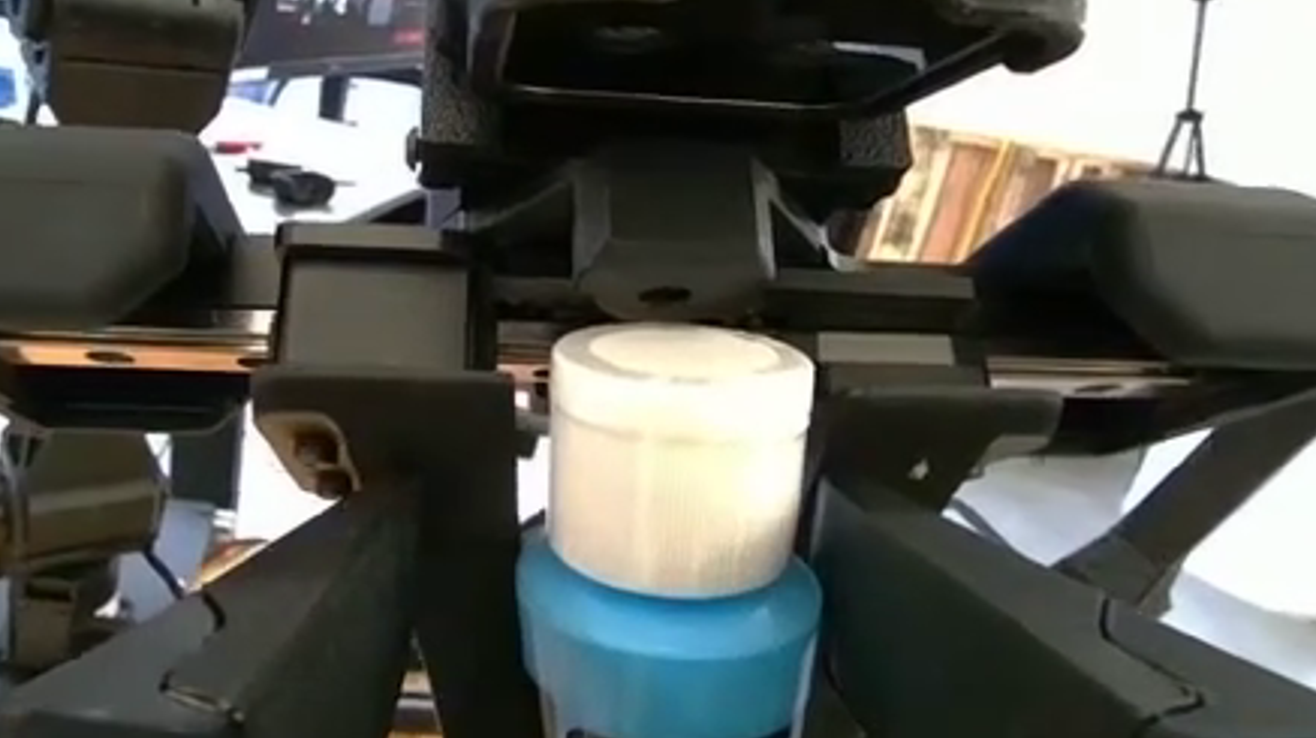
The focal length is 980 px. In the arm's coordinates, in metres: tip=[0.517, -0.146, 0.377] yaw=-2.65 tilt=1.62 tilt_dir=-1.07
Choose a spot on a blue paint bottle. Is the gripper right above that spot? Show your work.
Blue paint bottle: at (676, 652)
Going straight down, the gripper lands at: (614, 513)
Offset right in the image ~ 0.004 m
Offset up in the image ~ -0.024 m
Image right, in the arm's axes = (cos(yaw), sin(yaw)) = (cos(-2.65), sin(-2.65)) = (-0.882, -0.472)
Image up, in the arm's axes = (-sin(yaw), cos(yaw)) = (0.472, -0.882)
Move = offset right * image right + offset up * image up = 0.004 * (-0.882, -0.472) + (-0.024) * (0.472, -0.882) = (-0.015, 0.019) m
New position = tip + move = (0.517, -0.146) + (-0.015, 0.019) = (0.502, -0.127) m
Distance to move = sqrt((-0.015)**2 + 0.019**2) = 0.024 m
Lined up (within 0.02 m)? 0.024 >= 0.02, so no
